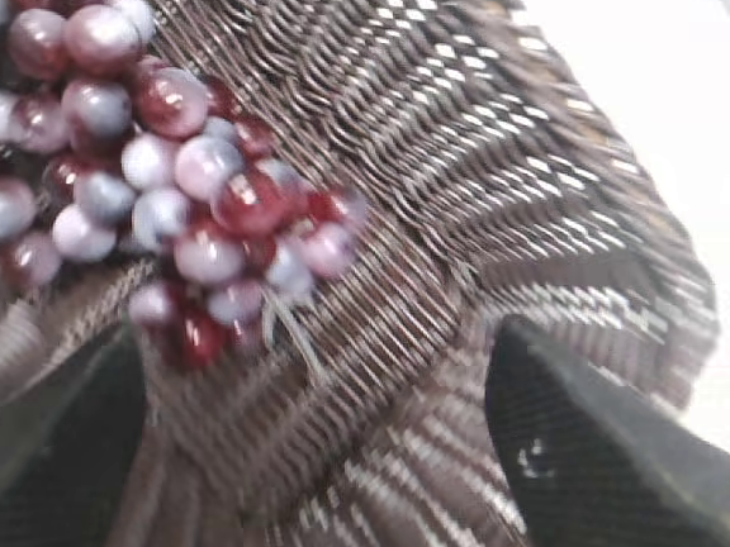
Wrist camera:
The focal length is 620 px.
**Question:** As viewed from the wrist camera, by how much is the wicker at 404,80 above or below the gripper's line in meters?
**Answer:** It's 0.041 m up.

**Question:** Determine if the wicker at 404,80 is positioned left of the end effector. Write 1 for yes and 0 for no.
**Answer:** 0

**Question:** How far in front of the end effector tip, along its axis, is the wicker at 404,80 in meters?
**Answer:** Still 0.085 m.

